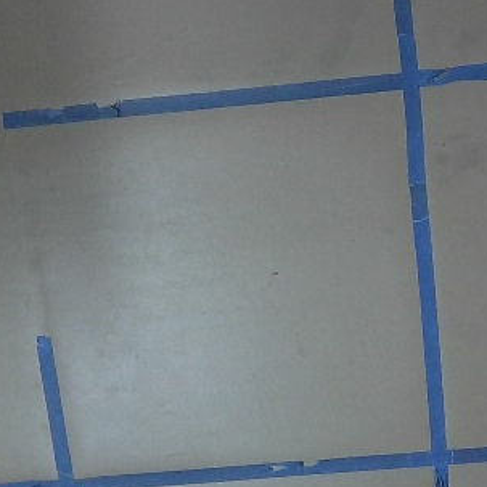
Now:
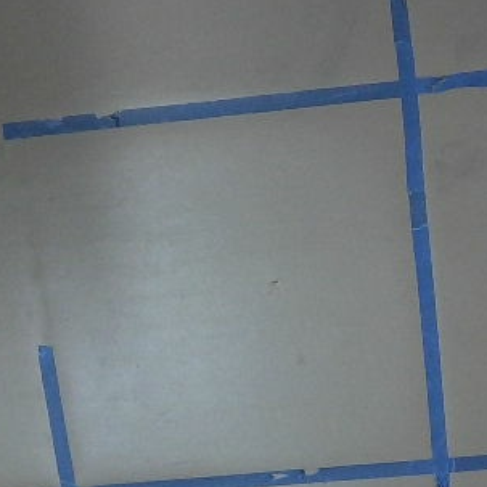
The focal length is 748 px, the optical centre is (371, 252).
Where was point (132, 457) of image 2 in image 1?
[130, 448]
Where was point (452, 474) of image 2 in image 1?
[451, 467]
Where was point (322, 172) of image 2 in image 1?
[323, 164]
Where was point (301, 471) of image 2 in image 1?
[300, 463]
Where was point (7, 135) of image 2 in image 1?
[7, 124]
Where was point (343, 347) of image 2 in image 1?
[343, 340]
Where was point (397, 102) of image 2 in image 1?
[399, 94]
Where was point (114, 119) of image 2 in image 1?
[116, 109]
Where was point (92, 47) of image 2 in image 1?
[94, 36]
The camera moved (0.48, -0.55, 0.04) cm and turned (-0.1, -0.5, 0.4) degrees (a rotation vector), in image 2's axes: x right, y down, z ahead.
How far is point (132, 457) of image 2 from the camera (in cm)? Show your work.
In image 1: (130, 448)
Lens distortion: small
With the camera's turn undone = (130, 448) rotated by (0.1, 0.5, -0.4) degrees = (139, 448)
Disparity in y = 448 − 457 = -9 px, too small to triangulate
Depth by eye ≈ 48.7 cm
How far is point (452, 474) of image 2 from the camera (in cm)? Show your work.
In image 1: (451, 467)
Lens distortion: small
With the camera's turn undone = (451, 467) rotated by (0.1, 0.5, -0.4) degrees = (459, 465)
Disparity in y = 465 − 474 = -9 px, too small to triangulate
Depth by eye ≈ 48.0 cm
